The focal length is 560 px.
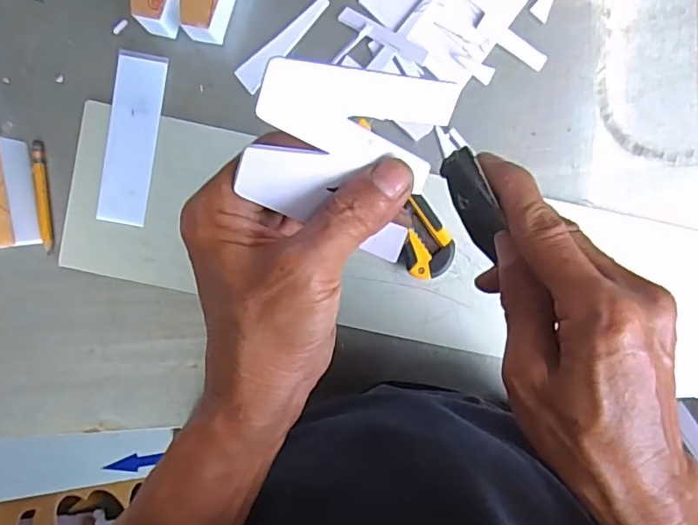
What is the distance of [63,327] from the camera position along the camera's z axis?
473 mm

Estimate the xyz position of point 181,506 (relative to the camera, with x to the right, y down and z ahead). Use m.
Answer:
(-0.072, 0.105, 0.242)

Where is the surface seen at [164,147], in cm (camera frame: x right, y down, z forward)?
(-15.1, -9.4, 45.6)

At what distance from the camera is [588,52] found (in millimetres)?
454

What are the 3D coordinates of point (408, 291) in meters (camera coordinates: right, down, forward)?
(0.050, 0.025, 0.466)

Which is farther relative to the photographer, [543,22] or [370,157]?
[543,22]

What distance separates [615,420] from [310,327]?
0.123 m

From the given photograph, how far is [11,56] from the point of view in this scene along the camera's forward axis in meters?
0.453

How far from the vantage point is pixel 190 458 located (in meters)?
0.241

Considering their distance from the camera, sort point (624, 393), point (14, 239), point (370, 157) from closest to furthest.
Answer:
point (624, 393)
point (370, 157)
point (14, 239)

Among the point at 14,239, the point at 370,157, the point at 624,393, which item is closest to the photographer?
the point at 624,393

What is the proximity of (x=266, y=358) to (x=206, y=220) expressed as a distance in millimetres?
61

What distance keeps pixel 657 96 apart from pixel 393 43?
0.223m

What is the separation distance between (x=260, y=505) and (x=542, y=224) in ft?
0.627

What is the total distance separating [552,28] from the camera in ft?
1.480

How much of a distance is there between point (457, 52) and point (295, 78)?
10.75 inches

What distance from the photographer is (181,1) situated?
0.406 metres

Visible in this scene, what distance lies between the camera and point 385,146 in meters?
0.239

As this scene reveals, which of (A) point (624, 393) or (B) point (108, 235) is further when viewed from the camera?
(B) point (108, 235)

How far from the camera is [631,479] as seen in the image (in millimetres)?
216

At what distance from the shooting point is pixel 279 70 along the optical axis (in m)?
0.216

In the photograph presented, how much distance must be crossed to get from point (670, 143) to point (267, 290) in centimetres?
40.0
